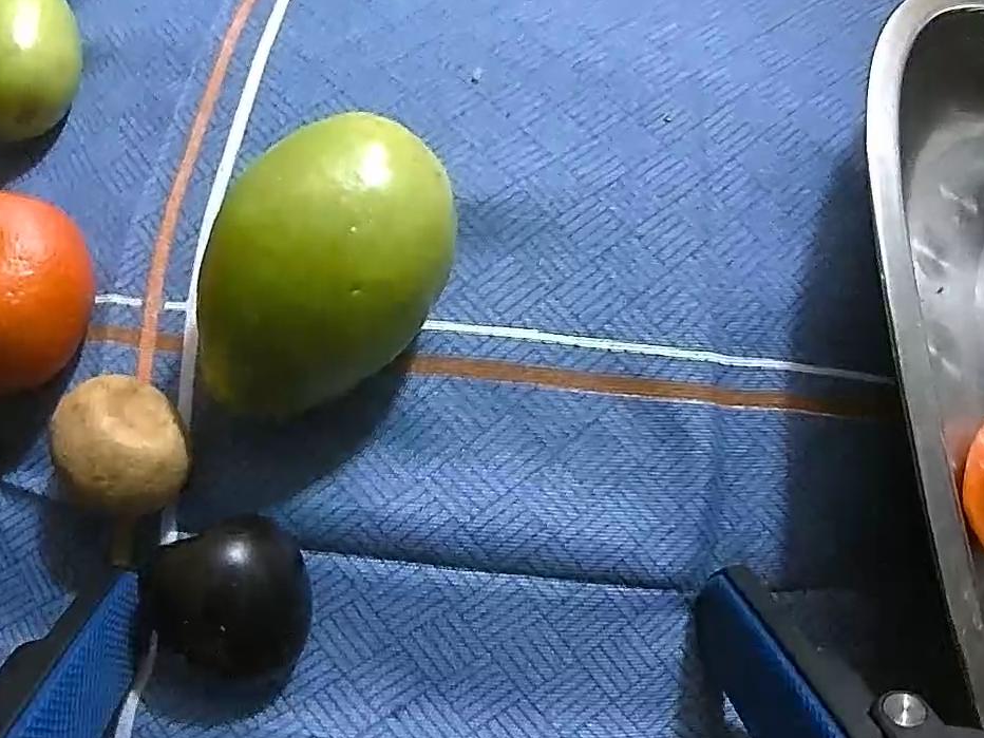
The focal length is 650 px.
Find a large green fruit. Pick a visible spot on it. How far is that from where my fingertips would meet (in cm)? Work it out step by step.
Where the fingertips would meet: at (425, 565), depth ≈ 12.9 cm
Large green fruit: at (325, 268), depth ≈ 9.0 cm
Forward = object depth − fingertip depth = 9.0 − 12.9 = -3.9 cm
Right of the fingertips ≈ -1.4 cm
Down from the fingertips ≈ -5.3 cm
Total distance = √(forward² + right² + down²) = √((-3.9)² + (-1.4)² + (-5.3)²) = 6.7 cm
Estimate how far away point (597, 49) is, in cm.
13.3
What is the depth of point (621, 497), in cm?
10.9
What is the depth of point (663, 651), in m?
0.102
